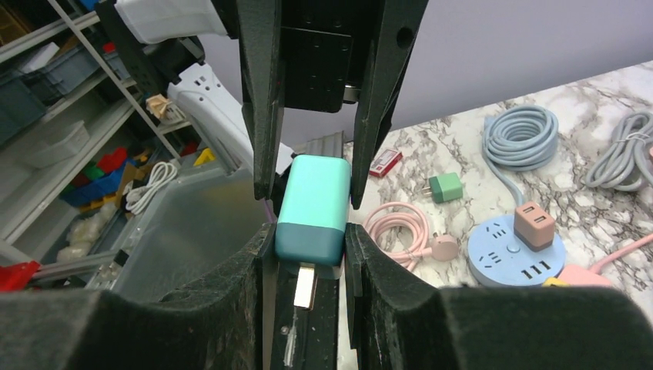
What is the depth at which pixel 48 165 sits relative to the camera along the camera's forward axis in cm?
209.7

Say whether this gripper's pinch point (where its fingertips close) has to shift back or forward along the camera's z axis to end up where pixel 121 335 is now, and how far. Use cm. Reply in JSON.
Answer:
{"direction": "back", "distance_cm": 11.6}

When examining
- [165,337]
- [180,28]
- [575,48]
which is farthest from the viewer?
[575,48]

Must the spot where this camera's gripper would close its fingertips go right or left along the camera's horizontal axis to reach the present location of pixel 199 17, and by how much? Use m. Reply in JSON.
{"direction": "left", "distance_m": 0.120}

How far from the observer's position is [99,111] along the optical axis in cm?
248.6

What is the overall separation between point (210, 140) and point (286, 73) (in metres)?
0.636

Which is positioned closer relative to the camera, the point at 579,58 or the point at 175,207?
the point at 579,58

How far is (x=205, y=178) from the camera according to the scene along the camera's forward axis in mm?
890

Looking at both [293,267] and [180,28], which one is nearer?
[293,267]

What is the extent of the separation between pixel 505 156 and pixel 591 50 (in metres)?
0.339

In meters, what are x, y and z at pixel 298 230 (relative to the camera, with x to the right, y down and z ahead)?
(-0.011, 0.016, 0.124)

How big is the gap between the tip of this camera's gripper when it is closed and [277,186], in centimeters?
35.1

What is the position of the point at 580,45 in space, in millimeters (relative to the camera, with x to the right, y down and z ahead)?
(487, -275, 639)

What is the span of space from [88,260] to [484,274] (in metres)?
0.838

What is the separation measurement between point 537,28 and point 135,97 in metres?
2.562

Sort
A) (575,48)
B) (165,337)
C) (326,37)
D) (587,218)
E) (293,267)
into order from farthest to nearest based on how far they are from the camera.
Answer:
1. (575,48)
2. (587,218)
3. (326,37)
4. (293,267)
5. (165,337)

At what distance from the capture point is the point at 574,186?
18.77 inches

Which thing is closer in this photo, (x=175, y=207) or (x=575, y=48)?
(x=575, y=48)

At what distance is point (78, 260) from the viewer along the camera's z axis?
787mm

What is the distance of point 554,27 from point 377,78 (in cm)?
66.8

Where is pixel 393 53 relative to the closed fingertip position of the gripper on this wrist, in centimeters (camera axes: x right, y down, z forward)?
(3.6, -7.9, 0.1)

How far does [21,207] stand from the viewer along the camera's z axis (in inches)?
69.85

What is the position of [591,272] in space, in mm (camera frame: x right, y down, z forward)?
(290, 94, 364)

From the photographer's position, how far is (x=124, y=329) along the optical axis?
0.033 m

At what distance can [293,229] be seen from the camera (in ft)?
0.407

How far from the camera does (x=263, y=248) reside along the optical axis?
11.2 cm

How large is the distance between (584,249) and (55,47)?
279.6 centimetres
